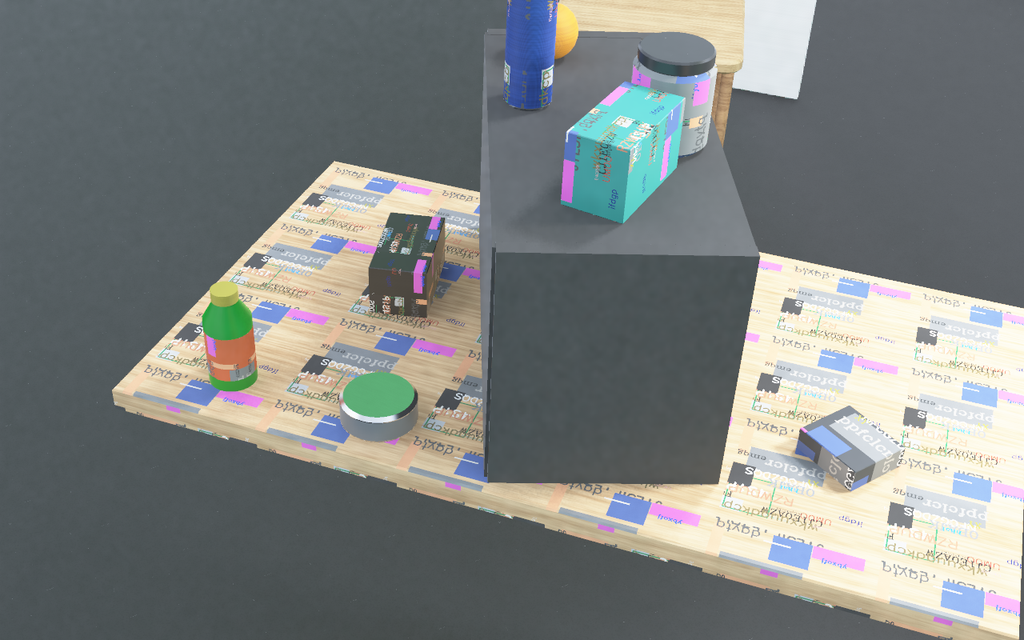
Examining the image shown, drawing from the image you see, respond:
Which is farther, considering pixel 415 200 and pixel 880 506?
pixel 415 200

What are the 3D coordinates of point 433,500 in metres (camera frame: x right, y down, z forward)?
(-0.143, 0.327, 2.322)

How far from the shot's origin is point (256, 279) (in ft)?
5.286

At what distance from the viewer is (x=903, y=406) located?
4.782ft

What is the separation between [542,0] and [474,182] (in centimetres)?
194.3

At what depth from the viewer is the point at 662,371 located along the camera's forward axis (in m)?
1.250

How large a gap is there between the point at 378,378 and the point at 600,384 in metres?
0.276

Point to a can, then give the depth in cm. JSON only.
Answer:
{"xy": [378, 407], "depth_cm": 136.6}

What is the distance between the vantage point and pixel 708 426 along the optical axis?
1.294 meters

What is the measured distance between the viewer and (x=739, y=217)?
122.9 cm

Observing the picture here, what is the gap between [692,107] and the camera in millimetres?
1281

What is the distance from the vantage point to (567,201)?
4.030 ft

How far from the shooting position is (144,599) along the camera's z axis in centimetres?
210.9

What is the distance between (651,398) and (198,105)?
2566mm

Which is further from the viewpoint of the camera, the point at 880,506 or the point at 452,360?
the point at 452,360

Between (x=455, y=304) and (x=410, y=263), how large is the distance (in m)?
0.086

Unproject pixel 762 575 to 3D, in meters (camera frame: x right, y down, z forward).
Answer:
(0.246, 0.250, 1.254)

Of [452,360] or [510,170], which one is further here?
[452,360]
